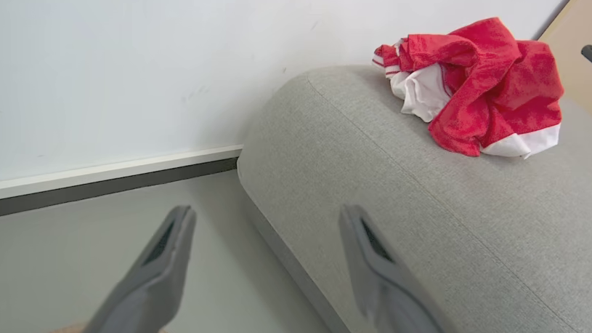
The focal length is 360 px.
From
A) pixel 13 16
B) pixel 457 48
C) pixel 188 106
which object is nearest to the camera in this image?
pixel 13 16

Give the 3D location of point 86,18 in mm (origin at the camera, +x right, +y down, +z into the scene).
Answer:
(-258, -184, 419)

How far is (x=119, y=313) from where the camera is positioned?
0.210ft

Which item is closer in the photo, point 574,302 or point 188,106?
point 574,302

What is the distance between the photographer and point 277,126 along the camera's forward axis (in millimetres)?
555

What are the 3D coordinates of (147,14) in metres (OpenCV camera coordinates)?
(-0.200, -0.205, 0.469)

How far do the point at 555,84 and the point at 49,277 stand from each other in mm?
709

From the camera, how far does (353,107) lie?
0.511 meters

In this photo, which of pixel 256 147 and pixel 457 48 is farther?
pixel 256 147

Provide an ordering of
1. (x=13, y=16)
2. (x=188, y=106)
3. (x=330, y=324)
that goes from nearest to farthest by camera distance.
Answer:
(x=13, y=16)
(x=330, y=324)
(x=188, y=106)

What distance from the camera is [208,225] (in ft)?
2.211

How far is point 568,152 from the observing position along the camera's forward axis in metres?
0.605

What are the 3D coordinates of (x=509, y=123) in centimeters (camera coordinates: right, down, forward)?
(27.8, -5.6, 49.4)

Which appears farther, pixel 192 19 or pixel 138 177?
pixel 138 177

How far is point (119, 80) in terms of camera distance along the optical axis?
0.504 metres

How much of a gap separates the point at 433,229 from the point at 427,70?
0.221 meters

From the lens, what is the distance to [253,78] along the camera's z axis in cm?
68.0

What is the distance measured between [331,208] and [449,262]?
0.516 feet

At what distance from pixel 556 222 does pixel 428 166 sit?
161 mm

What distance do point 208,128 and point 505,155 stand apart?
19.39 inches

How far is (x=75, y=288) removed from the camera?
47.9 centimetres

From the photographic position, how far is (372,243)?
3.45 inches

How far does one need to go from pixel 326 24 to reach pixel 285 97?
0.233 metres
